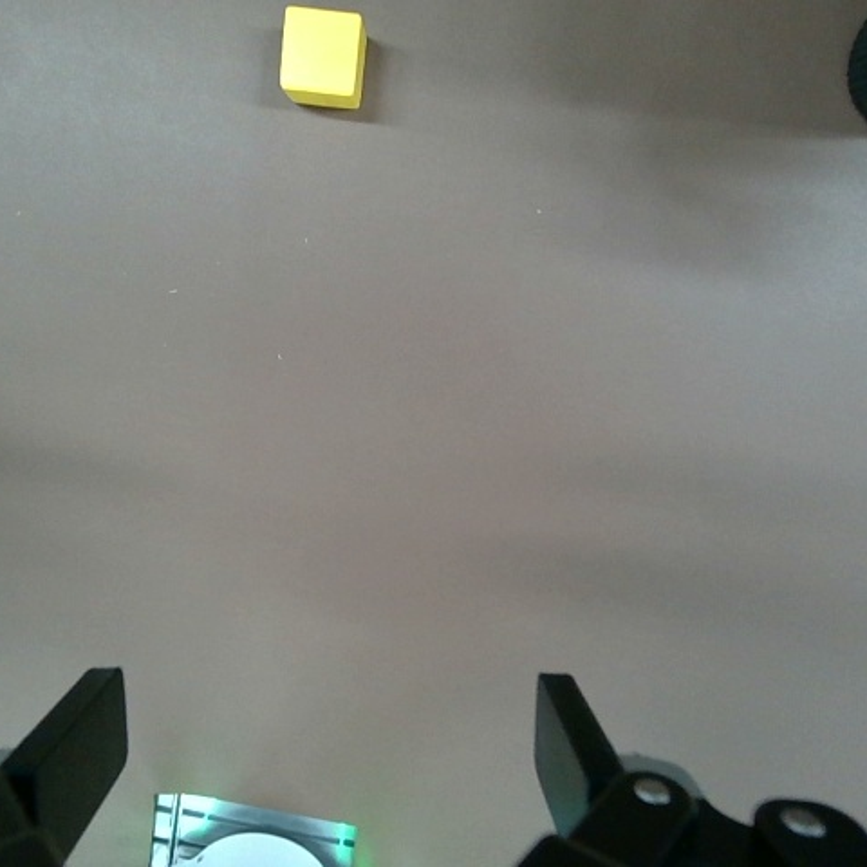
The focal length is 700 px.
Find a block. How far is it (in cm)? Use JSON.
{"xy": [326, 40], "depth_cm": 44.8}
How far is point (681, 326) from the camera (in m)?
0.54
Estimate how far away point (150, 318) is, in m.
0.55
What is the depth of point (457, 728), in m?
0.64
